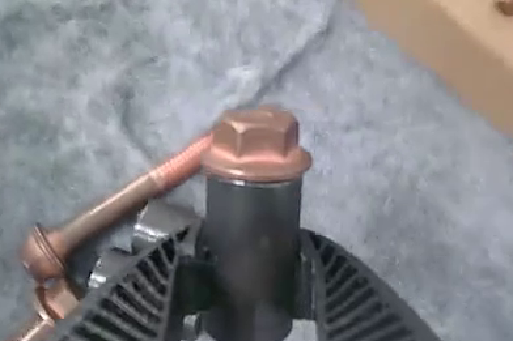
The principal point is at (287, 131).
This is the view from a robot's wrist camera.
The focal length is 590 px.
- quick one: x, y, z of the copper-coloured hex-head bolt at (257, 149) from the camera in inches? axes x forward, y left, z up.
= (4.4, 0.2, -0.1)
